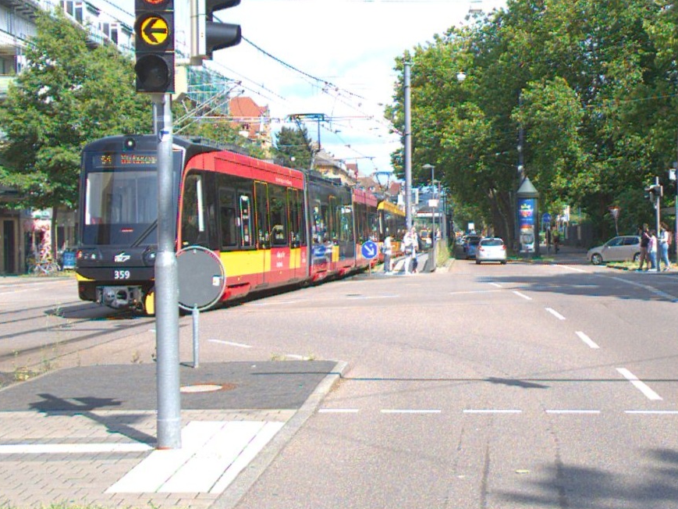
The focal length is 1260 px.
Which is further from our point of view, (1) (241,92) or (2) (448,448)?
(1) (241,92)

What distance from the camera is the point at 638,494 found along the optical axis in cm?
717

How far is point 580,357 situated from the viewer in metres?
15.7

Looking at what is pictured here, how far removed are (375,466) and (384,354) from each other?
320 inches

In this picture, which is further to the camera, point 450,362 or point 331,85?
point 331,85

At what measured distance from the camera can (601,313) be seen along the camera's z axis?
24135 millimetres

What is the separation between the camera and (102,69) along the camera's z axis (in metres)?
70.6

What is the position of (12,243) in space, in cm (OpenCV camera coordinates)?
(-1933, -69, 7775)

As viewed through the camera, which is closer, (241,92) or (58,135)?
(241,92)

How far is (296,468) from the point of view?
8.26 metres

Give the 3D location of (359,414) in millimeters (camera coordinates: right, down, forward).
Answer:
(176, 1269, 10531)

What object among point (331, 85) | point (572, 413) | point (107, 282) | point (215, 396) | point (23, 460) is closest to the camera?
point (23, 460)

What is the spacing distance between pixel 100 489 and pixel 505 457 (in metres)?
2.65

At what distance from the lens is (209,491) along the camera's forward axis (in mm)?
7541

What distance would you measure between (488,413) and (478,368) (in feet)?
12.6

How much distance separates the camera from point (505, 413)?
10.5 m

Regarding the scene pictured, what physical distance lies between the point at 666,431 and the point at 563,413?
1143 mm

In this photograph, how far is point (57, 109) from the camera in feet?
221

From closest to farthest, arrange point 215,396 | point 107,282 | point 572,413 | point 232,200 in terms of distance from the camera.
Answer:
point 572,413
point 215,396
point 107,282
point 232,200

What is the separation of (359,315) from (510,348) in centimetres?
771

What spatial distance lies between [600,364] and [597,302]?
13.1m

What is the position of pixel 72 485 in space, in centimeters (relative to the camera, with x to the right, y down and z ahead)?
(-158, 131, 778)

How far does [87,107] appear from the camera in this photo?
222 ft
